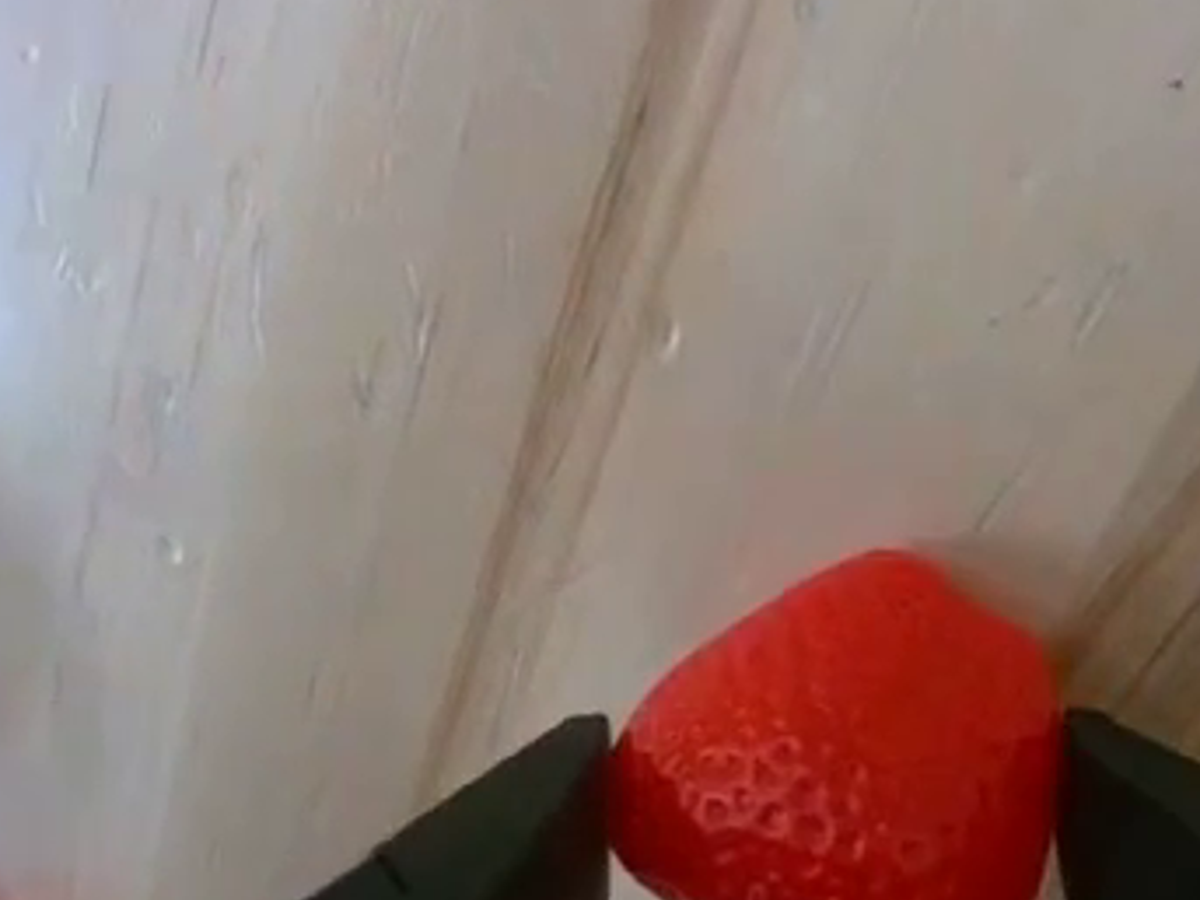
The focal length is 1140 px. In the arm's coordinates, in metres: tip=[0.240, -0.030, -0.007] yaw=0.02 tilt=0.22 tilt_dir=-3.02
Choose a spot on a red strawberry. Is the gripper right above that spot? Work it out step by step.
Red strawberry: at (841, 751)
Where the gripper would land: (842, 755)
Offset right in the picture ≈ 0.002 m
Offset up in the picture ≈ 0.009 m
Picture right, in the arm's axes = (cos(yaw), sin(yaw)) = (cos(0.02), sin(0.02)) = (1.000, 0.020)
Picture up, in the arm's axes = (-sin(yaw), cos(yaw)) = (-0.020, 1.000)
Move = offset right × picture right + offset up × picture up = 0.002 × (1.000, 0.020) + 0.009 × (-0.020, 1.000) = (0.002, 0.009) m
Goal = tip + move = (0.240, -0.030) + (0.002, 0.009) = (0.242, -0.021) m
Length of the move = √(0.002² + 0.009²) = 0.009 m
Lined up (within 0.02 m)? 0.009 < 0.02, so yes
